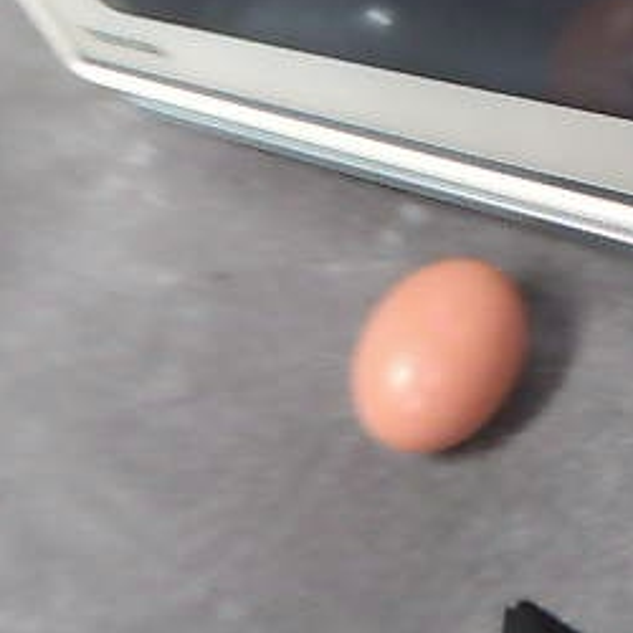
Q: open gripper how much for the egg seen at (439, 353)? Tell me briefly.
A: About 44 millimetres across.
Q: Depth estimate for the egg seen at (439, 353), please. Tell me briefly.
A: 311 millimetres.
